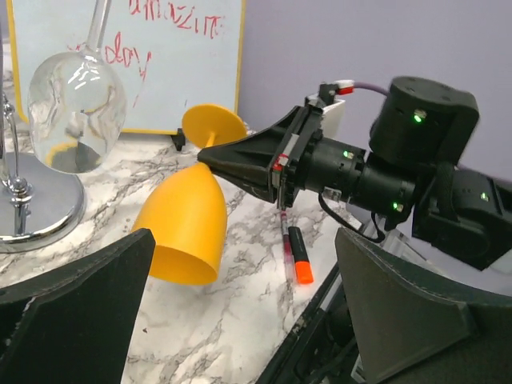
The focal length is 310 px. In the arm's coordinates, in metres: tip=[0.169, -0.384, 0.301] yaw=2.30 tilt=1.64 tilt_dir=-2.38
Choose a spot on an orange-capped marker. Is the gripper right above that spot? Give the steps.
Orange-capped marker: pixel (302, 267)
Spot straight below the gripper: (142, 380)
Error right in the picture: about 0.205 m
Error up in the picture: about 0.180 m
Picture right, in the arm's axes = (cos(yaw), sin(yaw)) = (cos(2.30), sin(2.30)) = (-0.666, 0.746)
Picture up, in the arm's axes = (-sin(yaw), cos(yaw)) = (-0.746, -0.666)
Move = error right * picture right + error up * picture up = 0.205 * (-0.666, 0.746) + 0.180 * (-0.746, -0.666) = (-0.271, 0.033) m
Goal = tip + move = (0.169, -0.384) + (-0.271, 0.033) = (-0.102, -0.351) m
Length of the move = sqrt((-0.271)^2 + 0.033^2) = 0.273 m
Lined up (within 0.02 m)? 0.273 >= 0.02, so no
